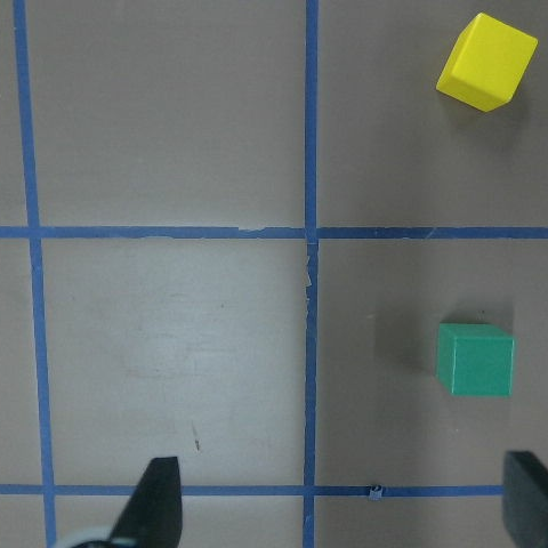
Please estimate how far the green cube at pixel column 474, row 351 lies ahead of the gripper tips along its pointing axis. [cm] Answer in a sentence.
The along-axis distance from the fingertips to the green cube at pixel column 474, row 351 works out to 27.1 centimeters.
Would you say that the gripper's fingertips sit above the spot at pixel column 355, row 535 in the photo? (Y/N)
Y.
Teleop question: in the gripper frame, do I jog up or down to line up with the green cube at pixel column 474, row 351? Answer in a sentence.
For pointing at the green cube at pixel column 474, row 351, the required vertical shift in the tool frame is down.
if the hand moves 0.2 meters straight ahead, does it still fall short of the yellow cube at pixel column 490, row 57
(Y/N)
Y
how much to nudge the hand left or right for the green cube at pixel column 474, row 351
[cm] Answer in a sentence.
Measured left/right from the fingertips, the green cube at pixel column 474, row 351 sits 13.1 centimeters right.
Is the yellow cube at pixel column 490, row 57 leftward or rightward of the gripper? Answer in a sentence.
Aligning the TCP with the yellow cube at pixel column 490, row 57 requires a shift to the right.
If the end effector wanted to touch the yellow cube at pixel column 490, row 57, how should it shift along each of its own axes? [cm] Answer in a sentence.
In the end effector's own frame, reaching the yellow cube at pixel column 490, row 57 takes a move of 13.2 centimeters right, 19.4 centimeters up and 26.3 centimeters forward.
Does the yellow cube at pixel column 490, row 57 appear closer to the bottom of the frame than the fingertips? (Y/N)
N.
